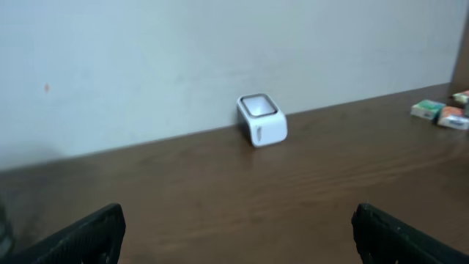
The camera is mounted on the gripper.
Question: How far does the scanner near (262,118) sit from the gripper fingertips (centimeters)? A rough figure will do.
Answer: 43

